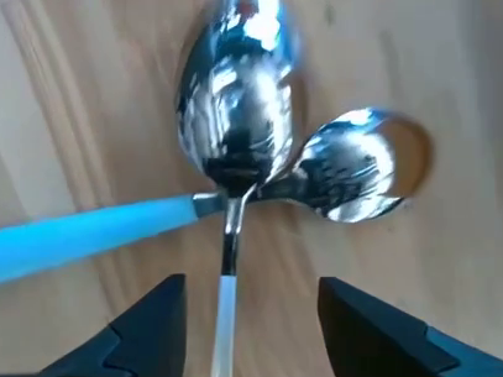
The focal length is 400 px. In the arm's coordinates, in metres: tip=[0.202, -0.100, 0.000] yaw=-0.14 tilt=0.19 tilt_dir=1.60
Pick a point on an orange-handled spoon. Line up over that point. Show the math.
Orange-handled spoon: pixel (226, 291)
Going straight down, the gripper lands at: (260, 276)
Offset right in the picture ~ -0.010 m
Offset up in the picture ~ -0.001 m
Picture right, in the arm's axes = (cos(yaw), sin(yaw)) = (cos(-0.14), sin(-0.14)) = (0.990, -0.140)
Picture up, in the arm's axes = (-sin(yaw), cos(yaw)) = (0.140, 0.990)
Move = offset right * picture right + offset up * picture up = -0.010 * (0.990, -0.140) + (-0.001) * (0.140, 0.990) = (-0.010, 0.000) m
Goal = tip + move = (0.202, -0.100) + (-0.010, 0.000) = (0.192, -0.100) m
Length of the move = sqrt((-0.010)**2 + 0.000**2) = 0.010 m
Lined up before the move (within 0.02 m)? 0.010 < 0.02, so yes
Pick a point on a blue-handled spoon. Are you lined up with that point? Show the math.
Blue-handled spoon: pixel (57, 242)
Going straight down, the gripper lands at: (260, 276)
Offset right in the picture ~ -0.058 m
Offset up in the picture ~ 0.012 m
Picture right, in the arm's axes = (cos(yaw), sin(yaw)) = (cos(-0.14), sin(-0.14)) = (0.990, -0.140)
Picture up, in the arm's axes = (-sin(yaw), cos(yaw)) = (0.140, 0.990)
Move = offset right * picture right + offset up * picture up = -0.058 * (0.990, -0.140) + 0.012 * (0.140, 0.990) = (-0.056, 0.020) m
Goal = tip + move = (0.202, -0.100) + (-0.056, 0.020) = (0.146, -0.080) m
Length of the move = sqrt((-0.056)**2 + 0.020**2) = 0.059 m
Lined up (within 0.02 m)? 0.059 >= 0.02, so no
